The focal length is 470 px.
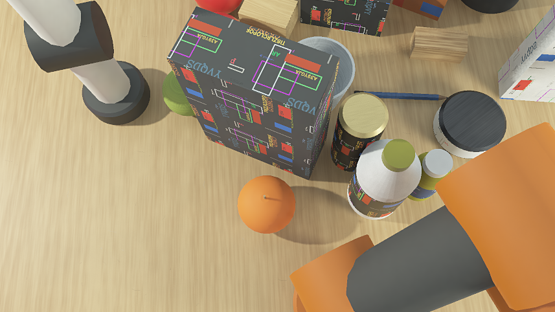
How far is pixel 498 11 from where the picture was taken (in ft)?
2.231

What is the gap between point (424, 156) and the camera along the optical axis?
1.749ft

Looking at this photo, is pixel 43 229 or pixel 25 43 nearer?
pixel 43 229

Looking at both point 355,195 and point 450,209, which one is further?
point 355,195

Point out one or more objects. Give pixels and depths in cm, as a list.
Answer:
- can (469, 123): 59.4 cm
- block (269, 12): 65.2 cm
- bottle (431, 173): 51.3 cm
- pencil (405, 96): 63.8 cm

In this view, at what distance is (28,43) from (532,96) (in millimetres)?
611

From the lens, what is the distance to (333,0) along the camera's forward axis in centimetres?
62.4

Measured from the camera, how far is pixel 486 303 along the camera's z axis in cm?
55.9

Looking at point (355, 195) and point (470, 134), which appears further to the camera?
point (470, 134)

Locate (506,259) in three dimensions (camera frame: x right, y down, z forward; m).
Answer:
(0.145, 0.065, 0.298)

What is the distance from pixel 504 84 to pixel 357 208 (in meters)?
0.264

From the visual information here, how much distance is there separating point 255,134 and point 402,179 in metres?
0.169

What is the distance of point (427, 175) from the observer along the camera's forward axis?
52.5cm

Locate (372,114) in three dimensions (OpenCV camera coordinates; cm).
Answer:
(10.0, -4.4, 49.6)

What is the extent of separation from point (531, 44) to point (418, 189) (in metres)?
0.218

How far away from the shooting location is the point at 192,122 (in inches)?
25.48

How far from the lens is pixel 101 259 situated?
593mm

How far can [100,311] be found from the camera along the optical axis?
57.3 cm
